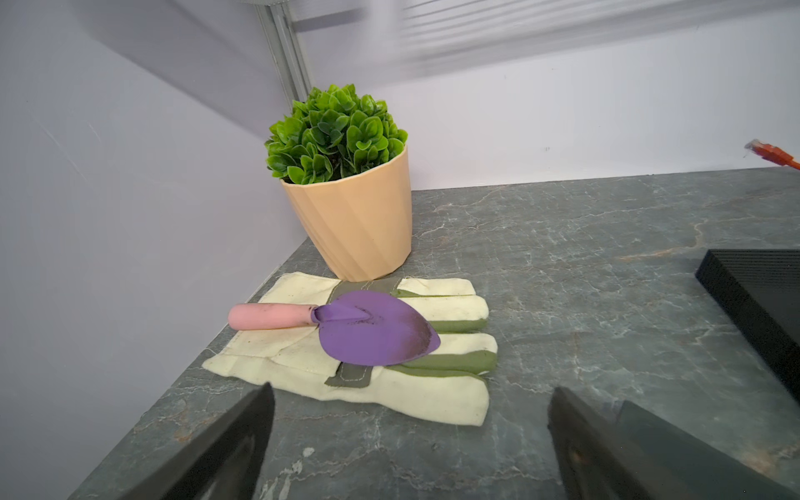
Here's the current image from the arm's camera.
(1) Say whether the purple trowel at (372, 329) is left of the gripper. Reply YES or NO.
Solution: YES.
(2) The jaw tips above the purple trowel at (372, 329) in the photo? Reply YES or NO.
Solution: NO.
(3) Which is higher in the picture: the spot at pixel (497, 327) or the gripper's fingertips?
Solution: The spot at pixel (497, 327).
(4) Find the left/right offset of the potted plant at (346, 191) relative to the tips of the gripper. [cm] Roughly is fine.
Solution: Left 5 cm.
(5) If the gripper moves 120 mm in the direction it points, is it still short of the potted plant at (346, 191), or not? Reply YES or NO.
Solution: YES.
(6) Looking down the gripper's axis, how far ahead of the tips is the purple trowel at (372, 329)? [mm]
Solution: Roughly 117 mm.
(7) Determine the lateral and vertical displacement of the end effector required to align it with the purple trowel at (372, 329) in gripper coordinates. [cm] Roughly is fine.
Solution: Left 2 cm and down 7 cm.
